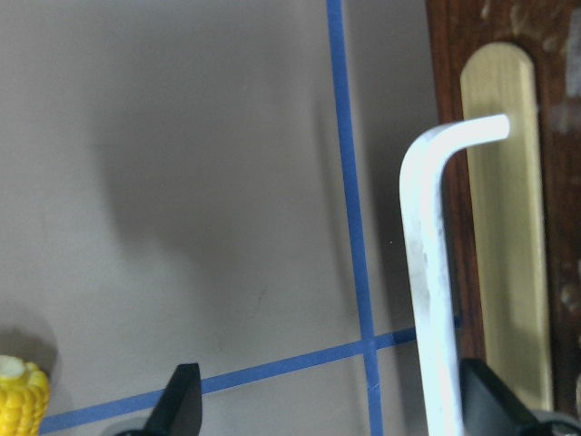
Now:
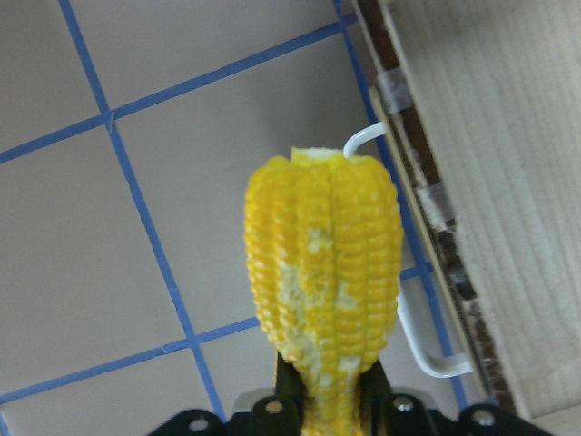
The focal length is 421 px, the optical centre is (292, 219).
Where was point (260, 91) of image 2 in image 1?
[187, 32]
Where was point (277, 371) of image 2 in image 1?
on the gripper
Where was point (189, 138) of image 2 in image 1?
[37, 75]
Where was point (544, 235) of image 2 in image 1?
out of view
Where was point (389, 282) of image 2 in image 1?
moved
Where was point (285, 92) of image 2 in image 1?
[228, 47]
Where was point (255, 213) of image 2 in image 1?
moved
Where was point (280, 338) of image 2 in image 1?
moved
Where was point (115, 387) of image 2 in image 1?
out of view
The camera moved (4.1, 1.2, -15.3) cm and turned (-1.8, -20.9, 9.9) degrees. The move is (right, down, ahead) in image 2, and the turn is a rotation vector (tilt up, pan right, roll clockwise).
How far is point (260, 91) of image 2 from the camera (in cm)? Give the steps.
Match in image 1: (187, 32)
Lens distortion: small
Corrected for the turn = (187, 32) rotated by (1.8, 20.9, -9.9) degrees = (311, 30)
Disparity in y = 30 - 91 = -61 px
Pixels from centre = 30 - 219 = -189 px
Depth = (focal length * move down - pixels from centre * move ahead) / disparity = (421 * 1.2 - (-189) * (-15.3)) / (-61) = (505.2 - 2891.7) / (-61) = -2386.5 / (-61) = 39.1 cm
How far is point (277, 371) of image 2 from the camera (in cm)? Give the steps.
Match in image 1: it moves with the camera, so can't triangulate
Depth by eye ≈ 13.7 cm
